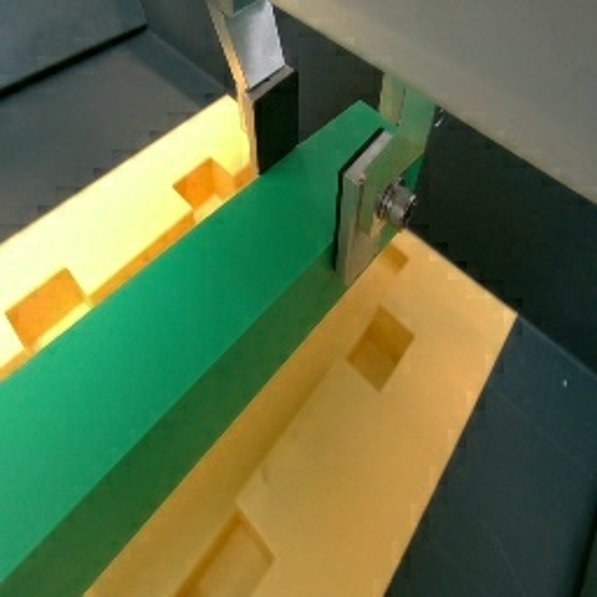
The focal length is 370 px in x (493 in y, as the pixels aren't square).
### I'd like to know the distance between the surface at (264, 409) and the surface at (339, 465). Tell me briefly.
roughly 40 mm

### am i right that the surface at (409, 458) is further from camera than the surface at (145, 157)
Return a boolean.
False

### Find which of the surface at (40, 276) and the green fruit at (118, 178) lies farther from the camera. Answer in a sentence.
I can't tell, because I don't see any green fruit.

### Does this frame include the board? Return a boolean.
True

